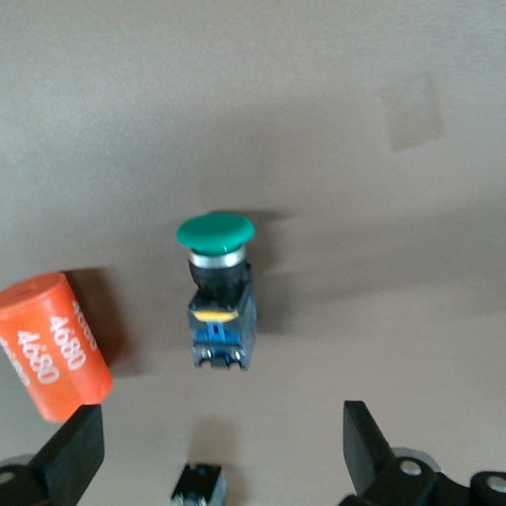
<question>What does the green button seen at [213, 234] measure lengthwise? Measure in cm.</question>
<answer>Probably 3.7 centimeters.</answer>
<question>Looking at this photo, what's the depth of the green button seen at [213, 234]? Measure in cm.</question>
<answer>Estimated at 19.4 centimeters.</answer>
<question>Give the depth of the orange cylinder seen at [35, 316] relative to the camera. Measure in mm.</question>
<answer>Close to 225 millimeters.</answer>
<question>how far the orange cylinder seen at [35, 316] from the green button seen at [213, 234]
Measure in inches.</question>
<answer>Close to 4.5 inches.</answer>
